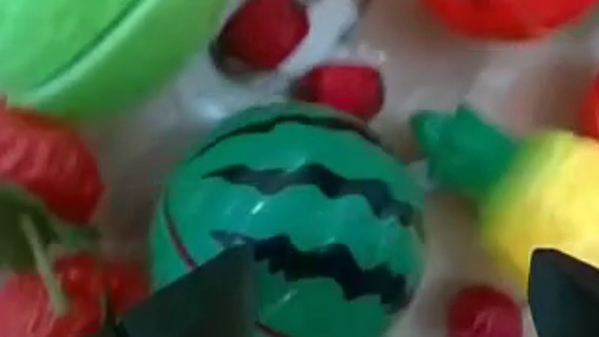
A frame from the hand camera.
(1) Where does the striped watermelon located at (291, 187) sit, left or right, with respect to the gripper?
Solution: Left, as far as I can tell.
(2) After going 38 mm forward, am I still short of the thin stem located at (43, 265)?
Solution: no
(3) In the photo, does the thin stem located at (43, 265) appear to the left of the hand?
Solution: yes
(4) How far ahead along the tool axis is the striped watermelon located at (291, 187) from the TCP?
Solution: The striped watermelon located at (291, 187) is 19 mm ahead.
